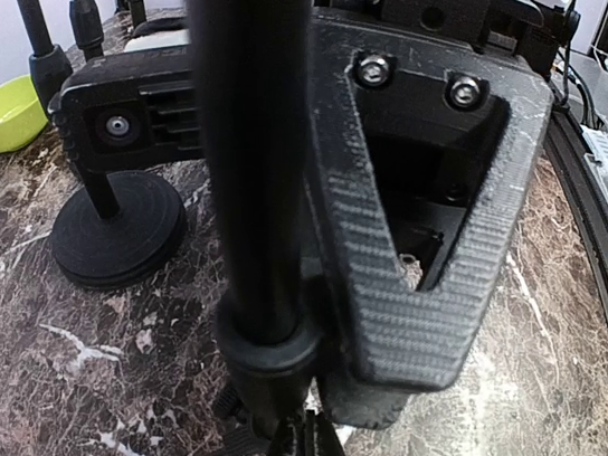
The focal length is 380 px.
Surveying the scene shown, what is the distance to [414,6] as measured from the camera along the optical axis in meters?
0.082

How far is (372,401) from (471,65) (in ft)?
0.251

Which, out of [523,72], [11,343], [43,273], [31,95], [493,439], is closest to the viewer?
[523,72]

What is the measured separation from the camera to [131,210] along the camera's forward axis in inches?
10.36

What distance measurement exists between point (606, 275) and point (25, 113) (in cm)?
56.4

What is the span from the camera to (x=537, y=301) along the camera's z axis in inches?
9.53

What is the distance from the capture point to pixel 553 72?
49.0 cm

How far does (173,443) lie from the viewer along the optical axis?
17.9cm

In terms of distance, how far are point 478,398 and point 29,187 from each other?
0.406 metres

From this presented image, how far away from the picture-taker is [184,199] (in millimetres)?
295

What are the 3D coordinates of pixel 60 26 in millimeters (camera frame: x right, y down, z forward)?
(-422, -351, 511)

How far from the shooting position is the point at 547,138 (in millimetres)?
379

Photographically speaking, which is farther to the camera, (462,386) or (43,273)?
(43,273)

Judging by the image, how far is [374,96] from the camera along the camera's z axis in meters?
0.081

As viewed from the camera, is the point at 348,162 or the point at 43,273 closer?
the point at 348,162

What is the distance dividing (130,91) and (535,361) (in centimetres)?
26.6

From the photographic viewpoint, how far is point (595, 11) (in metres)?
0.534

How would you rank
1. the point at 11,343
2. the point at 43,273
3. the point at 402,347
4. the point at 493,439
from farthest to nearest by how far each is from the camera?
the point at 43,273
the point at 11,343
the point at 493,439
the point at 402,347

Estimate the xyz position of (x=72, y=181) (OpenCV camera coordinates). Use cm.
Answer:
(-21.3, -4.2, 30.7)

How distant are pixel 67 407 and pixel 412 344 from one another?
0.735ft

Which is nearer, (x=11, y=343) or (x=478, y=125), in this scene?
(x=478, y=125)

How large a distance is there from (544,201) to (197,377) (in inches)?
12.73

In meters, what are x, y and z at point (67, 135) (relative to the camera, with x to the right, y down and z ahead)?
(-0.076, -0.030, 0.105)
